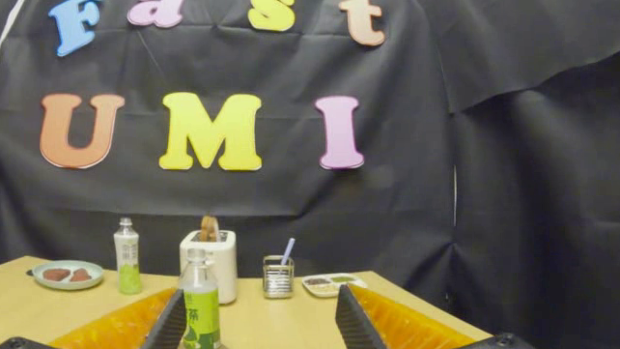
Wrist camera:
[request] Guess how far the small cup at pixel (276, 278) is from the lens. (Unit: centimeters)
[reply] Its depth is about 71.1 cm.
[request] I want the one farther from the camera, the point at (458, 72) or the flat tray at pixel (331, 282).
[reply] The point at (458, 72) is more distant.
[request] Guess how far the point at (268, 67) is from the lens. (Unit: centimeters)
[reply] I'd say 104.6 cm.
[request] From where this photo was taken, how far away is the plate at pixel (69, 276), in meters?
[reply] 0.589 m or so.
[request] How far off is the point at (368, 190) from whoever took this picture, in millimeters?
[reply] 1067 mm or so.
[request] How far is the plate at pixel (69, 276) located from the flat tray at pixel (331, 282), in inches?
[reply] Estimated: 27.8 in.
